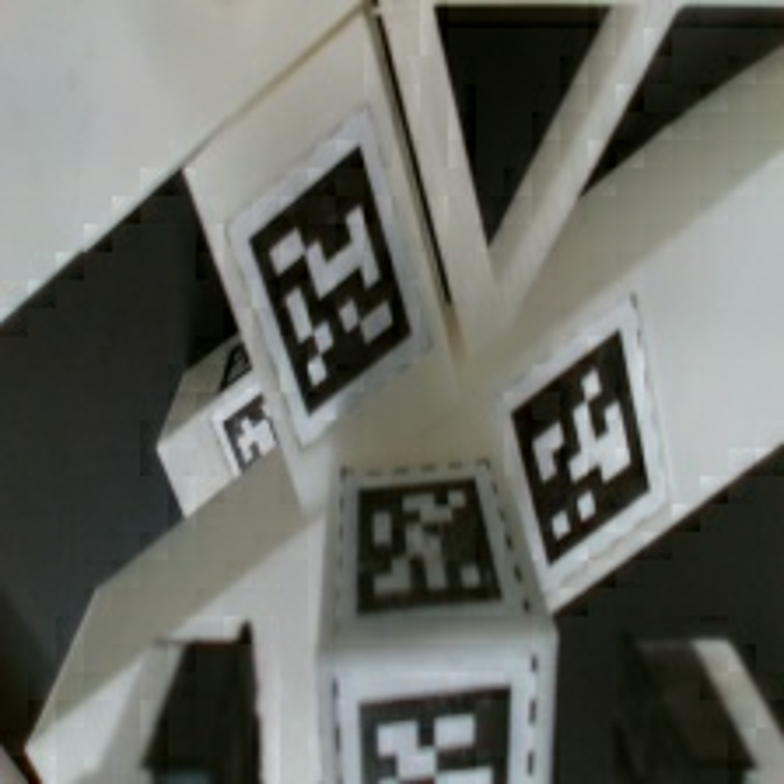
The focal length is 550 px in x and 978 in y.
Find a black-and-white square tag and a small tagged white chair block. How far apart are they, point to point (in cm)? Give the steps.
Black-and-white square tag: at (327, 264), depth ≈ 9.1 cm
Small tagged white chair block: at (435, 656), depth ≈ 7.1 cm
Gap across the image ≈ 3.5 cm
Depth gap = 9.1 − 7.1 = 2.0 cm
Distance = √(gap across the image² + depth gap²) = √(3.5² + 2.0²) = 4.0 cm
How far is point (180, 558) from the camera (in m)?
0.119
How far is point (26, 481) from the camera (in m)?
0.204
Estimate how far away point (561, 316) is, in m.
0.097
